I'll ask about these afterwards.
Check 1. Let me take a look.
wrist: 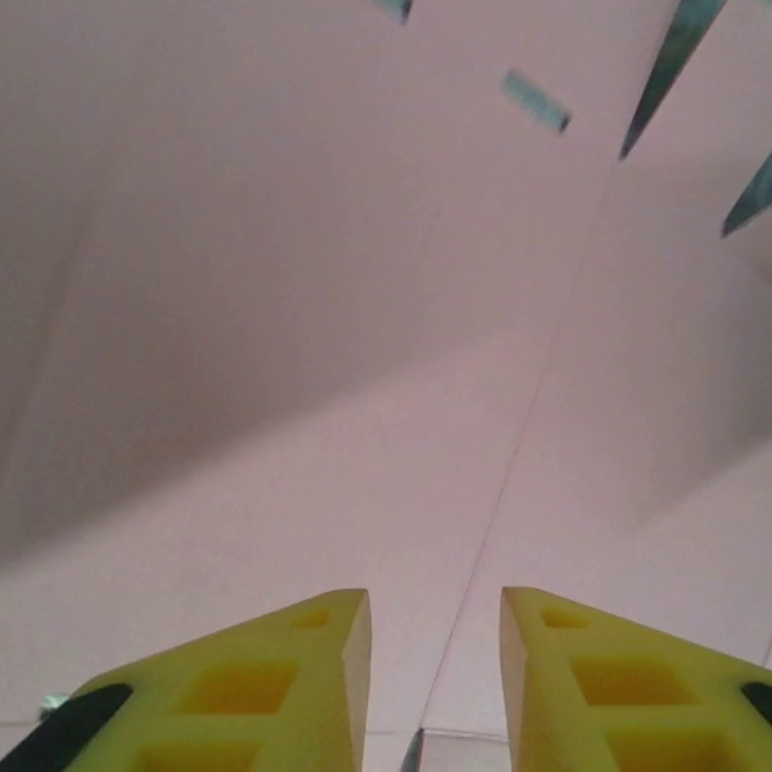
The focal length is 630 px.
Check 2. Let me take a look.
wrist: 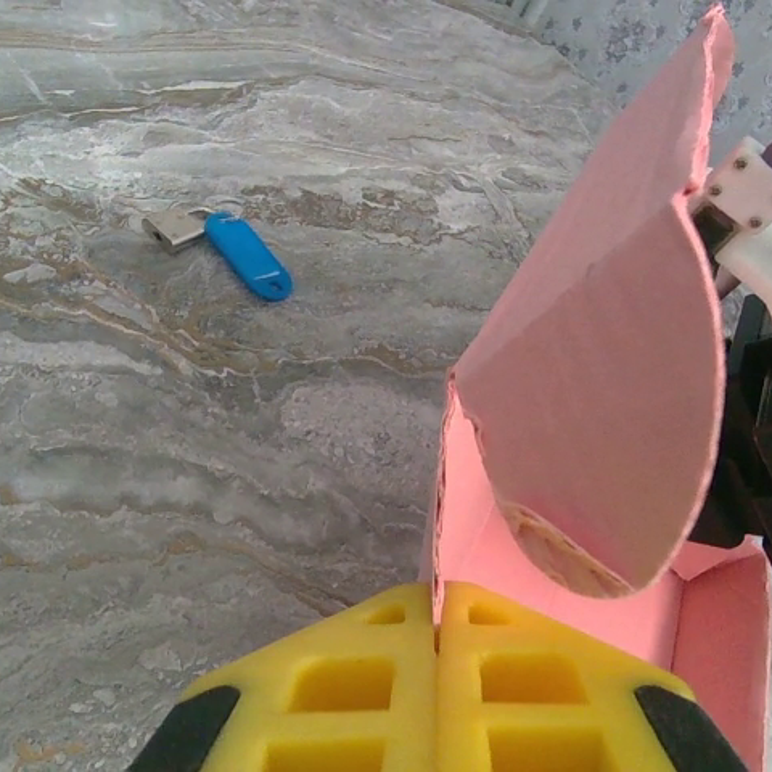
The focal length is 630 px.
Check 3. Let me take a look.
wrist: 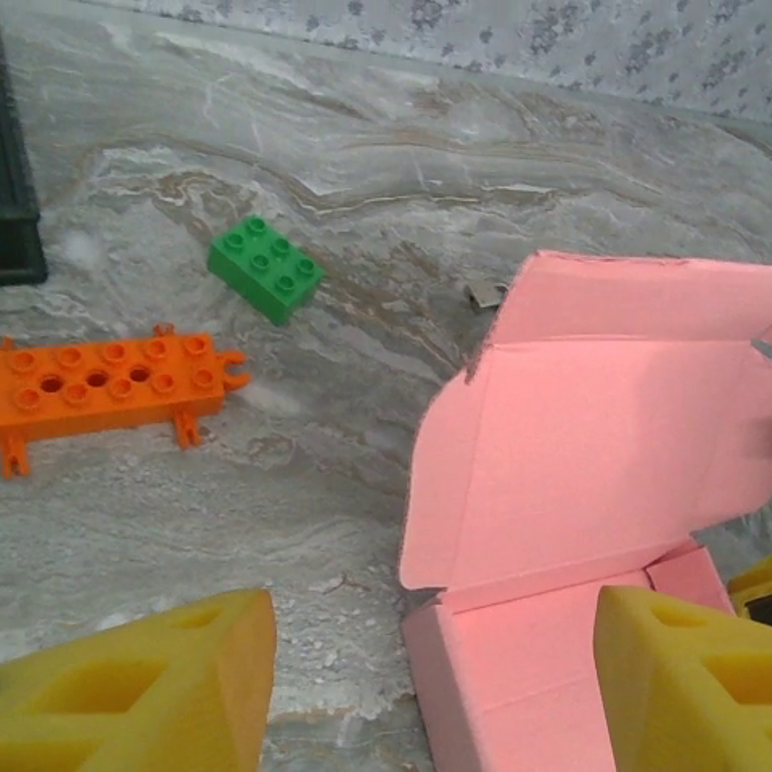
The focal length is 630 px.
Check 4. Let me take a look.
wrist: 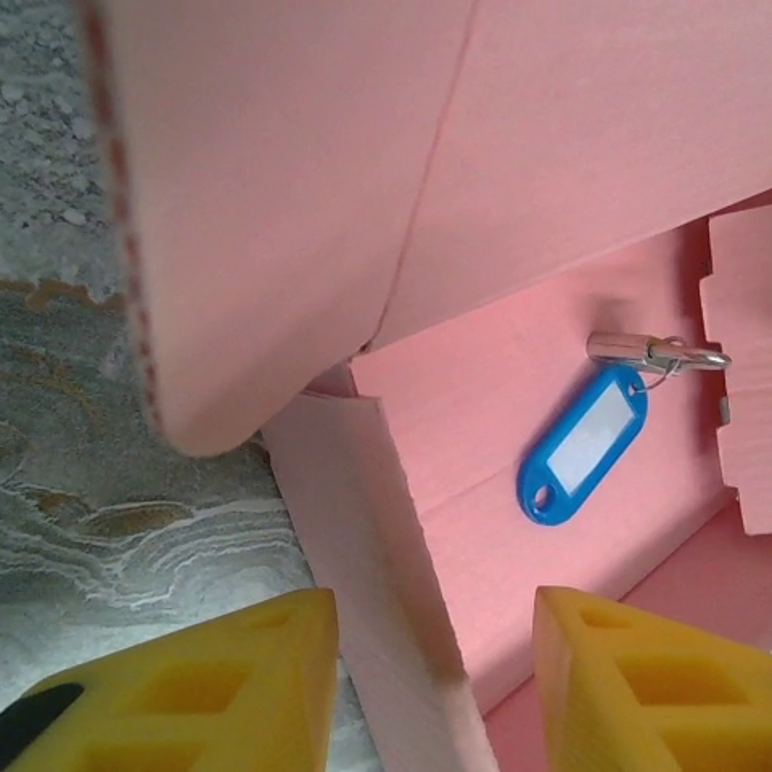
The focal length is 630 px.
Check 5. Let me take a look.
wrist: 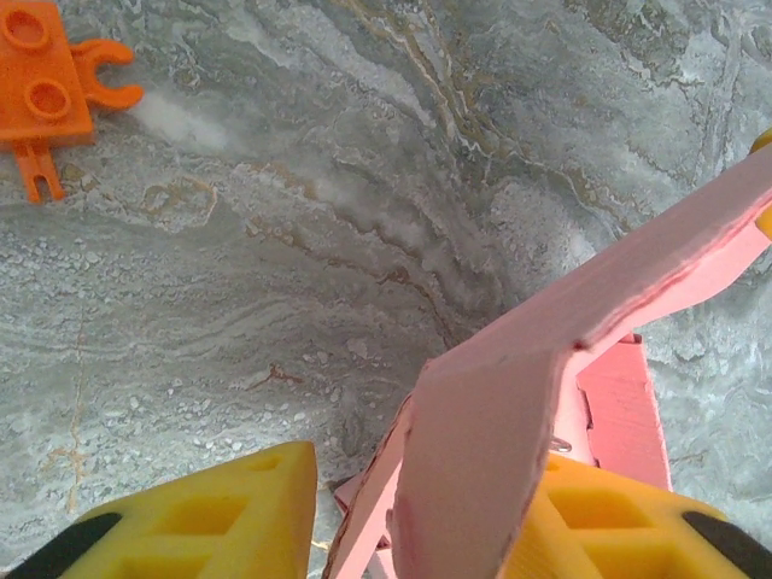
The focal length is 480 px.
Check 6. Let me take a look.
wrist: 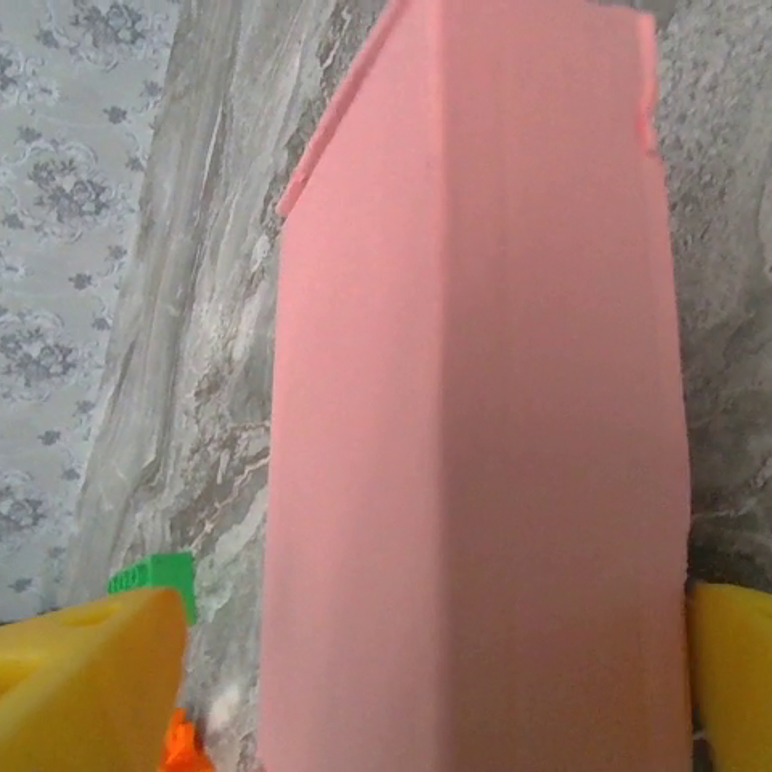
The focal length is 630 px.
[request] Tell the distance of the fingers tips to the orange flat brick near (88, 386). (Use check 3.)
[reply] 21 cm
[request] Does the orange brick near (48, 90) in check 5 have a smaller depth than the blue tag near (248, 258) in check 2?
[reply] Yes
